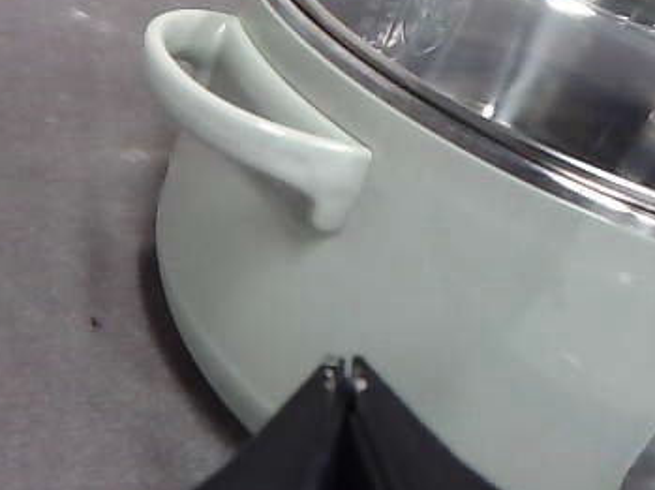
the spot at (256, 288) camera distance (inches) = 9.5
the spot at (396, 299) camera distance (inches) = 8.4
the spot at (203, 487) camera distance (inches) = 3.6
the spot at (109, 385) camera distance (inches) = 11.2
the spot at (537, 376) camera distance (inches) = 8.1
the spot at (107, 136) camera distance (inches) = 15.8
